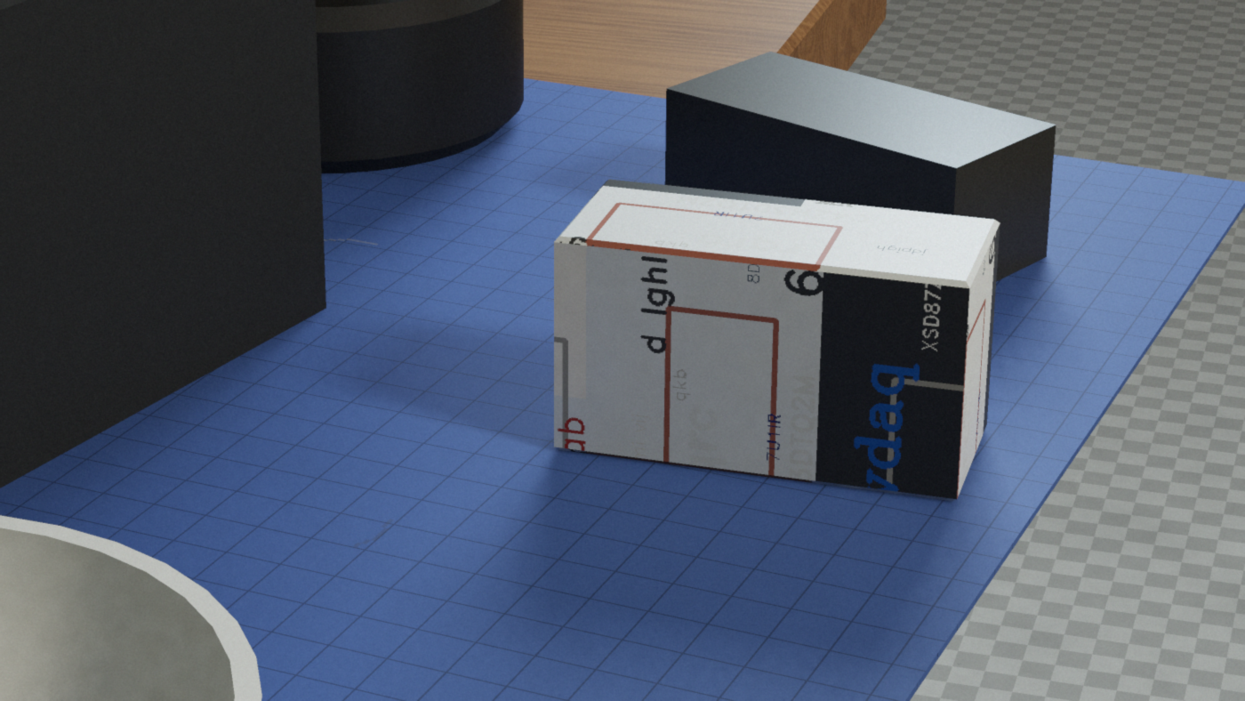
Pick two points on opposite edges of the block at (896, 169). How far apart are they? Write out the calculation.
True size: about 7.6 cm
Edges: (666, 110), (1049, 209)
Size in the image = sqrt((1049 - 666)^2 + (209 - 110)^2) = 396 px
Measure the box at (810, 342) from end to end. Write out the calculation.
True size: about 6.9 cm
Edges: (554, 316), (989, 361)
Size in the image = sqrt((989 - 554)^2 + (361 - 316)^2) = 437 px
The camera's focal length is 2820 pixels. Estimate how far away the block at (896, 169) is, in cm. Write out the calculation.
Depth = focal length * true size / size in the image = 2820 * 7.6 / 396 = 54.1 cm
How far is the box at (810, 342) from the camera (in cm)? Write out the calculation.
Depth = focal length * true size / size in the image = 2820 * 6.9 / 437 = 44.5 cm
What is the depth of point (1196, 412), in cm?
227.6
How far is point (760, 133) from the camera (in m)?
0.530
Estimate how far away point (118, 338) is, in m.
0.458
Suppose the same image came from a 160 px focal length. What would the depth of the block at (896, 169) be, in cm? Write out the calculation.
Depth = focal length * true size / size in the image = 160 * 7.6 / 396 = 3.1 cm
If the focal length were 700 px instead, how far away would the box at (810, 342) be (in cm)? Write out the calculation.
Depth = focal length * true size / size in the image = 700 * 6.9 / 437 = 11.1 cm
